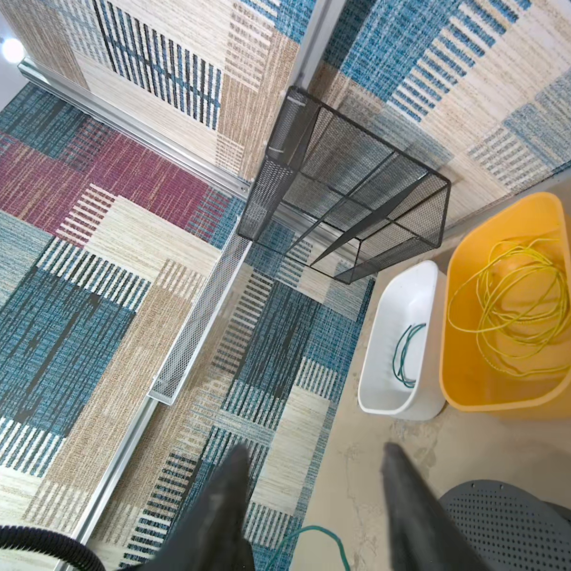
Prompt: Dragging the dark grey perforated spool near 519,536 to the left in the image: toward the centre or away from the centre?
Response: toward the centre

Prompt: Would cropping away the right half of this picture keep the part of the yellow bin near 478,389 in view?
Response: no

Prompt: Pushing the dark grey perforated spool rightward: does that bring it nearer the image centre?
Response: no

